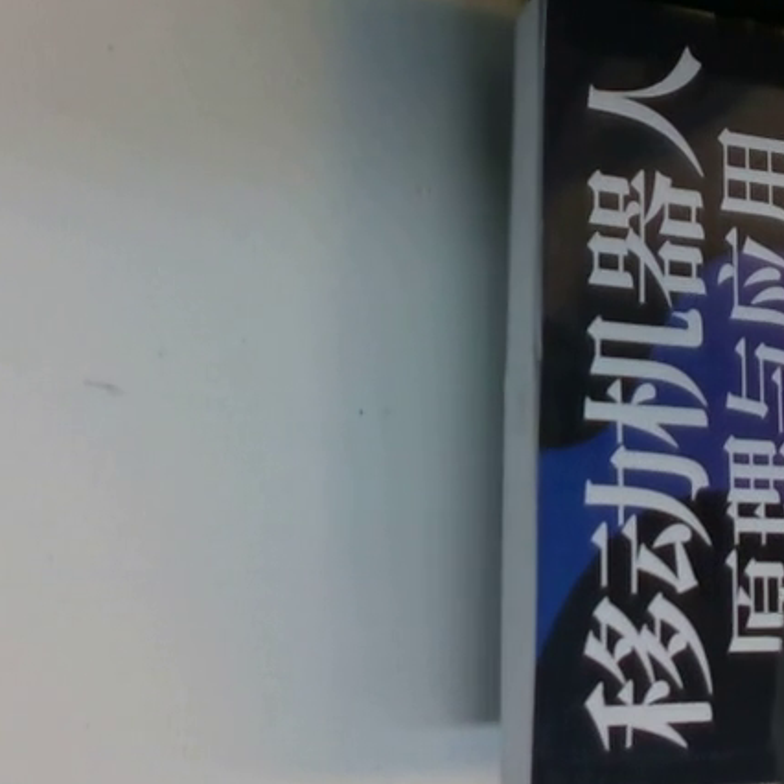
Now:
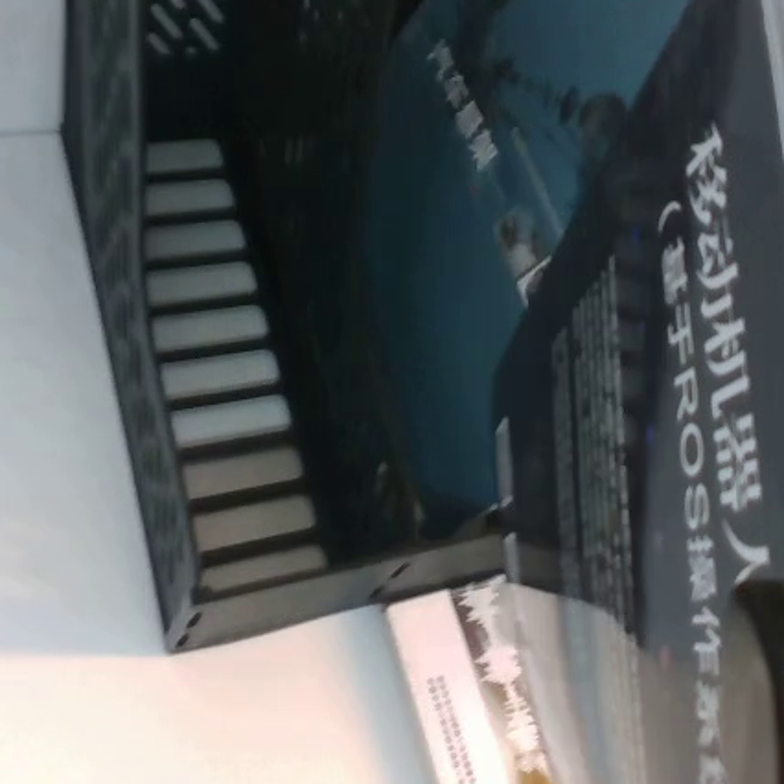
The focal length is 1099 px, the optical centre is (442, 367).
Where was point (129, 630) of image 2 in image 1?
out of view
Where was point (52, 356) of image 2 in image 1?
out of view
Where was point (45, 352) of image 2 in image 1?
out of view
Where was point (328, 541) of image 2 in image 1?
out of view
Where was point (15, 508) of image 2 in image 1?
out of view
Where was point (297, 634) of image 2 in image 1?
out of view
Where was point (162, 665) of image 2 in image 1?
out of view
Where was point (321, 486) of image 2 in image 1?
out of view
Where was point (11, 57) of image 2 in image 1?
out of view
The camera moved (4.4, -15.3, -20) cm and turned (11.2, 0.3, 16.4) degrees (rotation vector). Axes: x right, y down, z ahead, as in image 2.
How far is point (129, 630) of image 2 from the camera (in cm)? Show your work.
Same point in image 1: out of view, so can't triangulate
Depth by eye ≈ 47.2 cm
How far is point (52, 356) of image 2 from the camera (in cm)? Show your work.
Same point in image 1: out of view, so can't triangulate
Depth by eye ≈ 51.9 cm
